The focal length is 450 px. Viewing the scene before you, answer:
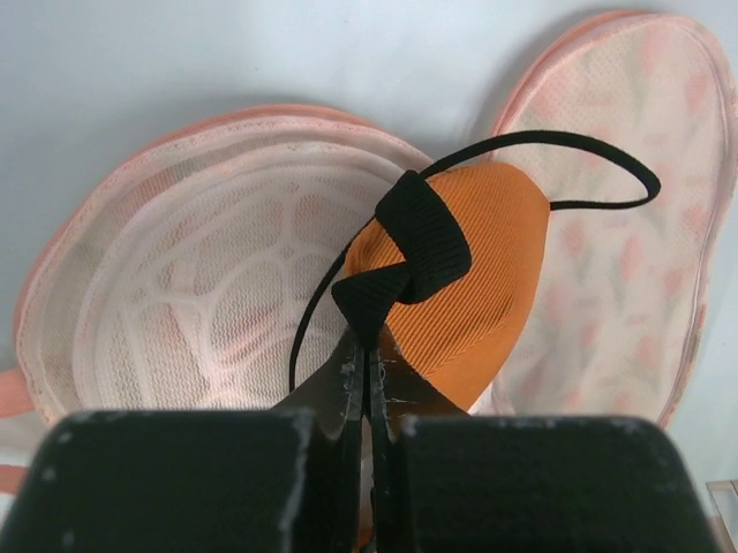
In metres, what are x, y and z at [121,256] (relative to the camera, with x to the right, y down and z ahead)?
(-0.077, -0.004, 0.138)

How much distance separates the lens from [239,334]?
6.98 inches

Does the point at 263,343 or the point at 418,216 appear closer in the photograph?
the point at 418,216

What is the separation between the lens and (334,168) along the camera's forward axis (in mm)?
157

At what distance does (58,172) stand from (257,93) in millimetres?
68

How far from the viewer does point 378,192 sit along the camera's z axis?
0.558ft

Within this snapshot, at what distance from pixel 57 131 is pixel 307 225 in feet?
0.27

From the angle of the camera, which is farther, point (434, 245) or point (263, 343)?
point (263, 343)

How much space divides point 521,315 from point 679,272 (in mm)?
201

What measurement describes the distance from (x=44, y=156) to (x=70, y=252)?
33mm

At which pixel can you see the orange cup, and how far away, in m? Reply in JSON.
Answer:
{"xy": [484, 278], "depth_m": 0.163}

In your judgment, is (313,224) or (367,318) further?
(313,224)

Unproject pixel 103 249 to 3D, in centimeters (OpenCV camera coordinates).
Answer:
(-8.1, -0.6, 13.4)

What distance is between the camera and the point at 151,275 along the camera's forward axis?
14.7 cm

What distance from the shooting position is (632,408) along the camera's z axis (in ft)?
1.08

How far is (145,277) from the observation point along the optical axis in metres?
0.15

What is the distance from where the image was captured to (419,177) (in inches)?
5.37

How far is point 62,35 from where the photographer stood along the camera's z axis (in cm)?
13.0
